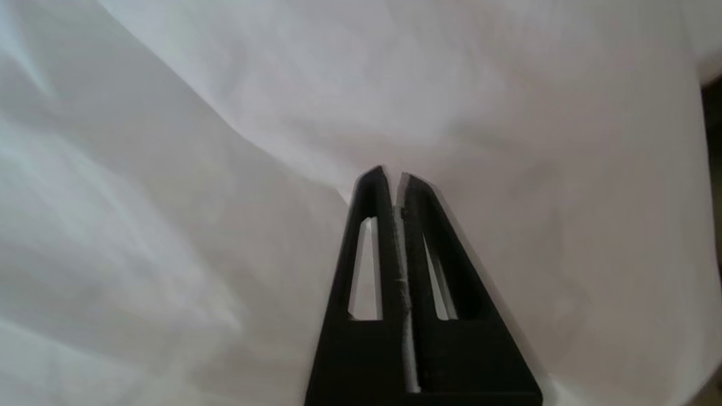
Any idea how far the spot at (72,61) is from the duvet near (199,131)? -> Approximately 6.7 centimetres.
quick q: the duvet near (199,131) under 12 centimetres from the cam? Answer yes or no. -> No
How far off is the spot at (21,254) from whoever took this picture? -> Roughly 19.4 centimetres.
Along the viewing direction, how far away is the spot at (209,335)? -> That's 19.8 centimetres.
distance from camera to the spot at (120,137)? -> 19.3 centimetres.
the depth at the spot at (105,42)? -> 20.1 centimetres or so.
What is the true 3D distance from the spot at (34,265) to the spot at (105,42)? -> Straight line: 10.5 centimetres.
